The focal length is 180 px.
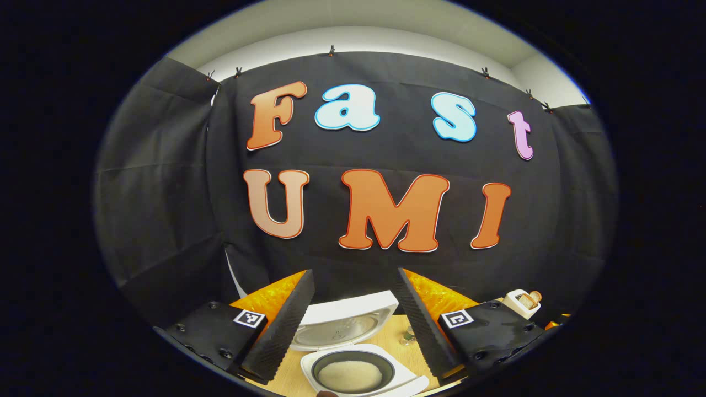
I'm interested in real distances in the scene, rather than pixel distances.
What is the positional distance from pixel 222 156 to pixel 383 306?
2.997ft

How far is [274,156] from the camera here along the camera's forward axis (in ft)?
2.014

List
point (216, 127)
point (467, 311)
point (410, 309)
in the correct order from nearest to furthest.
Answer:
point (467, 311), point (410, 309), point (216, 127)

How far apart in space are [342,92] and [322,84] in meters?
0.102

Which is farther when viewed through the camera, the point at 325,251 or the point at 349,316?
the point at 325,251

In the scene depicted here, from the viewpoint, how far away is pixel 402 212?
569 mm

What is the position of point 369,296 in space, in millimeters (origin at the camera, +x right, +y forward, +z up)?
(32, 282, -204)

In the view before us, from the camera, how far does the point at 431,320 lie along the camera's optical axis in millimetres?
66

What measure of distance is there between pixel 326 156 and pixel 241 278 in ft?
2.933

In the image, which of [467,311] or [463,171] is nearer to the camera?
[467,311]

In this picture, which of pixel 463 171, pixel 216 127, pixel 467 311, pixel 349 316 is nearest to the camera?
pixel 467 311

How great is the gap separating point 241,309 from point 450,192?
24.80 inches

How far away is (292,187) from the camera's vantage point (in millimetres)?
617

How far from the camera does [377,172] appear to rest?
56.0cm

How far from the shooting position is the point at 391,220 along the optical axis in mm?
578

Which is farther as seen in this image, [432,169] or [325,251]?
[325,251]

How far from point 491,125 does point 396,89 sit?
1.367 ft

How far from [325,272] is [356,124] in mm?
654

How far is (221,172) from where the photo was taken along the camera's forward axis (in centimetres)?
67.0

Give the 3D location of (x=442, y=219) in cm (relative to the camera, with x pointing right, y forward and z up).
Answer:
(31.3, 56.0, -7.7)

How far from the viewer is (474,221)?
1.793ft

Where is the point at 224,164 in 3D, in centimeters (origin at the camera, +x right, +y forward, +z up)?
(-61.8, 66.9, 19.5)

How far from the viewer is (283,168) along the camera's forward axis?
0.615 metres
